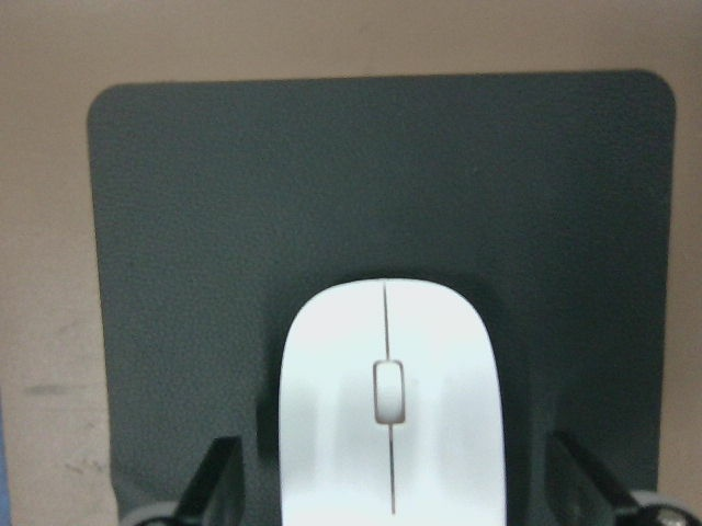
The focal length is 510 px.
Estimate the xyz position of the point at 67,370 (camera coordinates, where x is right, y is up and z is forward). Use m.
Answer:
(-0.088, -0.034, 0.154)

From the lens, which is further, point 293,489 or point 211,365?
point 211,365

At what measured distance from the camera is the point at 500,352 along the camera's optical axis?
0.149 meters

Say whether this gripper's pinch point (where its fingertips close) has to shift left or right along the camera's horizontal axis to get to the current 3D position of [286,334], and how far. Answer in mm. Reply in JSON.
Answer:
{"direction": "left", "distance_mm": 32}

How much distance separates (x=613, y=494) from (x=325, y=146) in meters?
0.112

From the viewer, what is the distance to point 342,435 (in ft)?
0.423

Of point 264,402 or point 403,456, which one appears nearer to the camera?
point 403,456

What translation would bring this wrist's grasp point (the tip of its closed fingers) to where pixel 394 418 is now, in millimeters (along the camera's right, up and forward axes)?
(-2, 20, -31)

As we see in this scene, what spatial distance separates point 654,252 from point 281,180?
109mm

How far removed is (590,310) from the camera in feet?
0.482

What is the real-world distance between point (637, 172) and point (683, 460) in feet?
0.288

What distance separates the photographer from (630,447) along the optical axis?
15.1 cm

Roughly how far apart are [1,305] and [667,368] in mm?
200

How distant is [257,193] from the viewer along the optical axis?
0.480 ft

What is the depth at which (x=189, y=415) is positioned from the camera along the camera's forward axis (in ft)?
0.504

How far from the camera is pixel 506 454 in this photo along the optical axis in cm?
15.2

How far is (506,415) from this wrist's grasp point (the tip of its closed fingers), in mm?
37

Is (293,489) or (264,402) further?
(264,402)

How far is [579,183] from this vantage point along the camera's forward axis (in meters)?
0.144

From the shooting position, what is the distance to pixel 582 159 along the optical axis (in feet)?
0.469

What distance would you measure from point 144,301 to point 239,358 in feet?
0.108

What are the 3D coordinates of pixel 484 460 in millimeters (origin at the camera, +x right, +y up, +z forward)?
(32, -51, 129)

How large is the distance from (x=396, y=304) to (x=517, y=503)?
3.02 inches

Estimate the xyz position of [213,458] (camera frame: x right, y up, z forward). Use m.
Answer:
(-0.037, -0.051, 0.131)
